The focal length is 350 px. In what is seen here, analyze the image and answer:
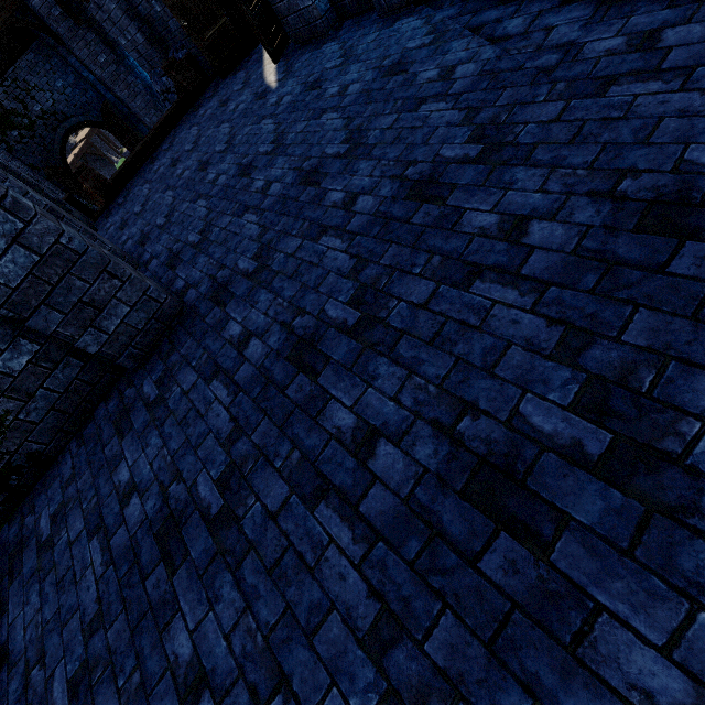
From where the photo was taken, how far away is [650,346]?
4.76ft

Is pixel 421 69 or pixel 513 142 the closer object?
pixel 513 142

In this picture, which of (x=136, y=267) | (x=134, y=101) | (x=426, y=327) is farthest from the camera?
(x=134, y=101)

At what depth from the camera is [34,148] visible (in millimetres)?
15023

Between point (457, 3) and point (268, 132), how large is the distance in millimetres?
2597

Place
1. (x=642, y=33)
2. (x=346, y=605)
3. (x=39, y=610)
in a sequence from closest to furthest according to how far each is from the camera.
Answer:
(x=346, y=605) → (x=642, y=33) → (x=39, y=610)

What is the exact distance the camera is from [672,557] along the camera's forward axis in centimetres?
115

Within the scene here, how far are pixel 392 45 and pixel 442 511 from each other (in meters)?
4.88

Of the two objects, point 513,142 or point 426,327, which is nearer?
point 426,327

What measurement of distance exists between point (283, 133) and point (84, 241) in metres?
2.76

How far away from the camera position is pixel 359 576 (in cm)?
162

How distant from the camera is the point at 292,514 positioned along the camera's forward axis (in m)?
1.95

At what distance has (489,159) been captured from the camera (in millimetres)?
2412

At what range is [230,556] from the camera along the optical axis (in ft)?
6.65

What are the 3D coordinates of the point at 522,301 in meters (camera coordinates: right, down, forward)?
(0.88, -0.26, 1.82)

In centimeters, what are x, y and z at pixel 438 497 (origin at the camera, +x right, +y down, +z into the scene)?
(39, 66, 160)

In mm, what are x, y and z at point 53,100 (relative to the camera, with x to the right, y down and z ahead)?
(-12594, -10599, 14844)

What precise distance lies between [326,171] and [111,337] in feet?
8.57

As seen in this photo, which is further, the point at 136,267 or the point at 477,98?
the point at 136,267

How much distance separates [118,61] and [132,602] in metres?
18.3

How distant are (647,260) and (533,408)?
0.86 m

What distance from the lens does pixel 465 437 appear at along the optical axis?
166 cm

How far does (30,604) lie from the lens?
9.12 ft
